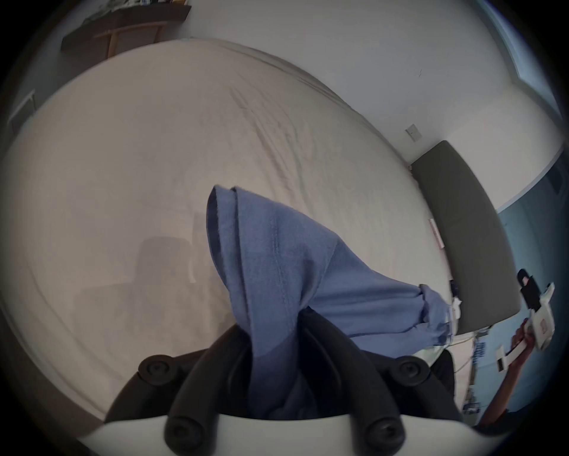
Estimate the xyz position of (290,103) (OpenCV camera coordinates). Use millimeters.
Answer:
(17, -371, 410)

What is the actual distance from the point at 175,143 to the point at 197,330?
0.222m

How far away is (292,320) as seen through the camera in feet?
0.262

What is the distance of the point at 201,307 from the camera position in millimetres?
127

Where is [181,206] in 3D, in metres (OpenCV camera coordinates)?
(-0.108, -0.024, 0.154)

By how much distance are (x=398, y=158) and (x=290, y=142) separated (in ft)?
3.976

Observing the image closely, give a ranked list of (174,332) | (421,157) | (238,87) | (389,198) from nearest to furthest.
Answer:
1. (174,332)
2. (238,87)
3. (389,198)
4. (421,157)

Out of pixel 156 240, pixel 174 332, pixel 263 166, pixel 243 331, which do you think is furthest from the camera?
pixel 263 166

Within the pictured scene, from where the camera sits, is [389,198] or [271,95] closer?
[271,95]

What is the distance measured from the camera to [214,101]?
0.816ft

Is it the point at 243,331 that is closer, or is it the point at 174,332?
the point at 243,331

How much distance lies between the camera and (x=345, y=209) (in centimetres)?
29.9

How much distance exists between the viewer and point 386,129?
1.086 meters

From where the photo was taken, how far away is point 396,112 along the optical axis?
3.042 ft

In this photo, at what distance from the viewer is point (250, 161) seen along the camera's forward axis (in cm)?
22.7

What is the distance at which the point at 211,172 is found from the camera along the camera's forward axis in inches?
7.40

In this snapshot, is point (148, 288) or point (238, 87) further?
point (238, 87)

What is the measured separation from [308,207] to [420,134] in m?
1.612

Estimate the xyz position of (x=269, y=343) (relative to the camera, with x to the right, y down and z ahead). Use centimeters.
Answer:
(-0.8, 5.6, 7.0)

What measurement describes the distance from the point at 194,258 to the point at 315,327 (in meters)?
0.122

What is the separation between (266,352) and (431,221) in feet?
3.948

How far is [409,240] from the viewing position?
17.12 inches

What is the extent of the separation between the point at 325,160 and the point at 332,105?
0.586 m
